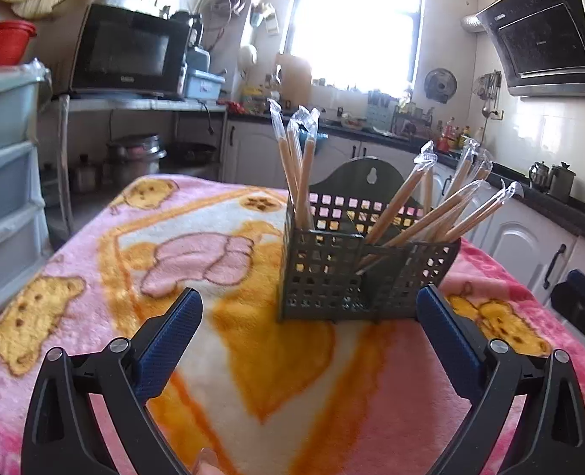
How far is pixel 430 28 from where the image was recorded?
1.459 metres

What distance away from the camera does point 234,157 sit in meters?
1.587

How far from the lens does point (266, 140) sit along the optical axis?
151.5cm

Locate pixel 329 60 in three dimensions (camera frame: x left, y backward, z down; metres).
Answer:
(-0.292, -1.807, -1.462)

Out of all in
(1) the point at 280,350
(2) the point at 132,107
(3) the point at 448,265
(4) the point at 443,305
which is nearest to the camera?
(4) the point at 443,305

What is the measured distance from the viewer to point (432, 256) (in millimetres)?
242

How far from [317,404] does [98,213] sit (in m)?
0.821

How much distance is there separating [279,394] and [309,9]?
8.345 ft

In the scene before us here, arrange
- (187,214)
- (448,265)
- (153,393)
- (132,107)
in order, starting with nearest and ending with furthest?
1. (153,393)
2. (448,265)
3. (187,214)
4. (132,107)

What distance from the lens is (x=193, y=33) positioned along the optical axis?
2.812ft

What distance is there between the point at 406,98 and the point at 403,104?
0.062 meters

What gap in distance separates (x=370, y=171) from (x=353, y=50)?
213.1 centimetres

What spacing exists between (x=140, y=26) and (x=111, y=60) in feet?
0.460

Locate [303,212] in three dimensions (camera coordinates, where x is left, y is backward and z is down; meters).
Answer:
(-0.009, -0.208, -0.019)

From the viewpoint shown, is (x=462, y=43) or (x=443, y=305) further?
(x=462, y=43)

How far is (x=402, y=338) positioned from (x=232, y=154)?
5.095 feet

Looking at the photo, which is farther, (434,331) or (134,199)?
(134,199)

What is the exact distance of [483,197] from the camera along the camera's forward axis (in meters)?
0.800

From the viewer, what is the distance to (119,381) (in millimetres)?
51

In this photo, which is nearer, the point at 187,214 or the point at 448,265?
the point at 448,265

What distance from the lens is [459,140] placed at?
60.66 inches

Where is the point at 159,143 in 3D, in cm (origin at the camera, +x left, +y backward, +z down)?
(53.2, -90.3, -36.3)

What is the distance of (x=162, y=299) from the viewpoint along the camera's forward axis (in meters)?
0.251
